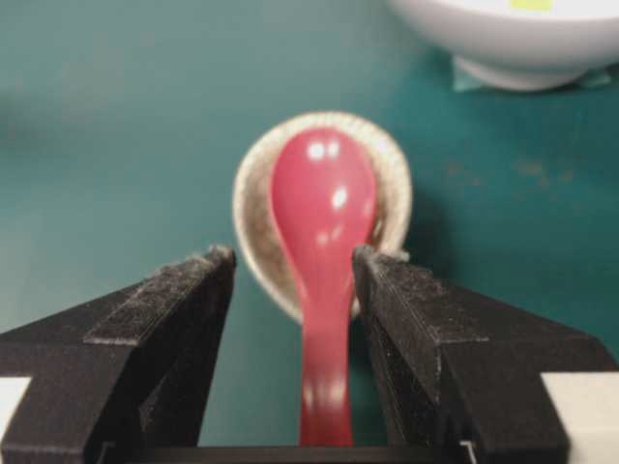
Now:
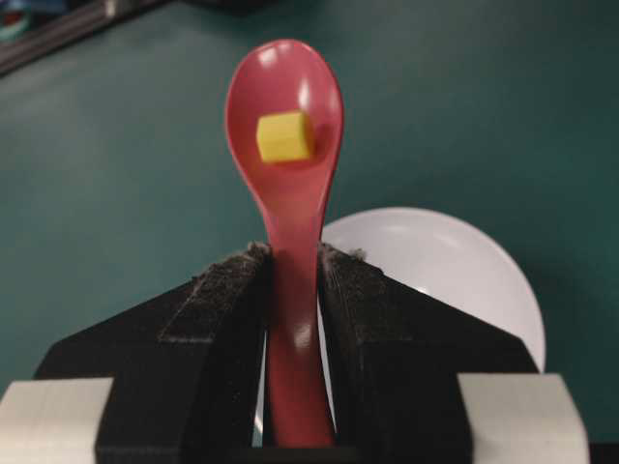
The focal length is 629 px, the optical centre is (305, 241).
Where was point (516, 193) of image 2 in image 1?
out of view
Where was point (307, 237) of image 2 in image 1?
moved
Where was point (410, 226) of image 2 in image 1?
out of view
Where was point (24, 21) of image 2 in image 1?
out of view
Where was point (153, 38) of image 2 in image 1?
out of view
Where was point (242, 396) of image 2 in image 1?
on the gripper
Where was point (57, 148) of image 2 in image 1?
out of view
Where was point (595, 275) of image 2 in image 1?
out of view
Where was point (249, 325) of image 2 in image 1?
on the gripper
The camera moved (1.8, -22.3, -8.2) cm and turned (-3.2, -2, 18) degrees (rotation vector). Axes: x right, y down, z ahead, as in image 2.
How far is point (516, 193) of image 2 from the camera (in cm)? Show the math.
Match in image 1: out of view, so can't triangulate
Depth by eye ≈ 40.8 cm
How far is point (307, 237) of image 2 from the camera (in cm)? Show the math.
Match in image 1: it moved, so can't triangulate
Depth by eye ≈ 15.0 cm
